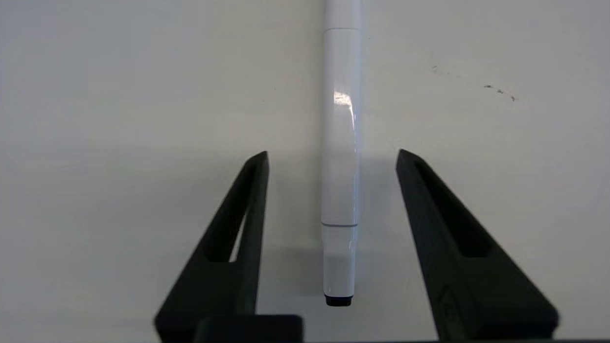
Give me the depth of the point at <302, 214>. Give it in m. 0.150 meters
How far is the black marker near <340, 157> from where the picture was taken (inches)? 5.5 inches
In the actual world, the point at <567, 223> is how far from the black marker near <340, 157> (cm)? 11.1 centimeters
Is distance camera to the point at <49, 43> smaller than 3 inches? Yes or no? no
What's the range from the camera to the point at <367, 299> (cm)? 15.0 centimeters
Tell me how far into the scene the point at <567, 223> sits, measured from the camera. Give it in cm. 14.3 centimeters
